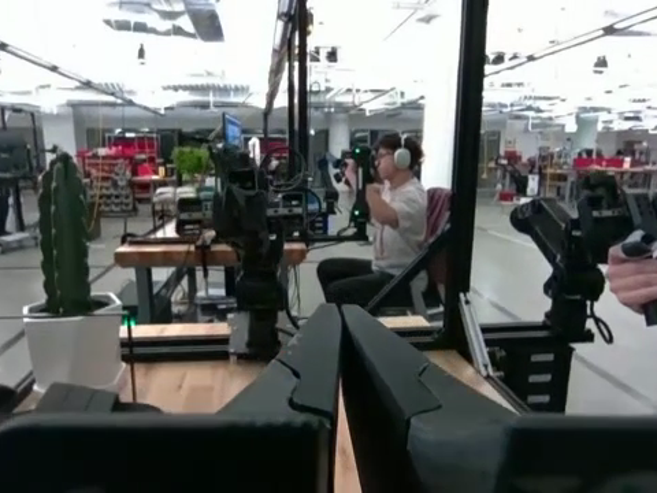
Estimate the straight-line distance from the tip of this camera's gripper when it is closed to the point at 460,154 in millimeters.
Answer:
736

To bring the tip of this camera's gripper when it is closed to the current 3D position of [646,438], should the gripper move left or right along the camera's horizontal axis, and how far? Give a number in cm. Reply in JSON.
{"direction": "right", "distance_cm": 2.1}

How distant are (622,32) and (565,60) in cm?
53.5

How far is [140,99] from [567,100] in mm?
4784

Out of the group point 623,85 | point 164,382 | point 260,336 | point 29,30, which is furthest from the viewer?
point 623,85

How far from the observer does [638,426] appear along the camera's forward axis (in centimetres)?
3.6

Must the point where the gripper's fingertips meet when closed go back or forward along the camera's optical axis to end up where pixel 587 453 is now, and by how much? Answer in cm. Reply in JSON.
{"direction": "back", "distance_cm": 7.3}

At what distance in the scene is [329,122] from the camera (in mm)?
5038

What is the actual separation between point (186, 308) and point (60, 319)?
2258 millimetres

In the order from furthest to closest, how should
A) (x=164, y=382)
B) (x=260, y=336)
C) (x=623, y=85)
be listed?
(x=623, y=85), (x=260, y=336), (x=164, y=382)

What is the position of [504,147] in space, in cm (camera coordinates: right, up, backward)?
(200.0, 113.1, -516.1)

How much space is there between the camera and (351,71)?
488.6cm

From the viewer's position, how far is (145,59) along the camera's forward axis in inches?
189.32

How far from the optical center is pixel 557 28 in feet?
15.226

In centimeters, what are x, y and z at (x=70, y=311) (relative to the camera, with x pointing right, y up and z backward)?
(-37.8, -9.5, -62.6)

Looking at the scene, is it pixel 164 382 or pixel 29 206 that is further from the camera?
pixel 29 206

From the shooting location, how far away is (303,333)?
85 mm

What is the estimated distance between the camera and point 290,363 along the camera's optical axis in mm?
72

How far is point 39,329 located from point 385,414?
66.5cm

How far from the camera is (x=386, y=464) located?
0.068 metres

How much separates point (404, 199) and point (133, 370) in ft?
5.949

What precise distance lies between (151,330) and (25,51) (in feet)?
17.264

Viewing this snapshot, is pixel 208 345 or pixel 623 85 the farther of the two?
pixel 623 85

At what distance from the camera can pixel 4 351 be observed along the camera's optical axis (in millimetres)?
2692

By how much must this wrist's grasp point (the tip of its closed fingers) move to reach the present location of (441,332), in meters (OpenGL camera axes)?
(0.214, -0.146, -0.762)

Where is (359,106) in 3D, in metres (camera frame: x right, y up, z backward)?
(0.338, 1.566, -4.988)

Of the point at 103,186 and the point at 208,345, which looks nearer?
the point at 208,345
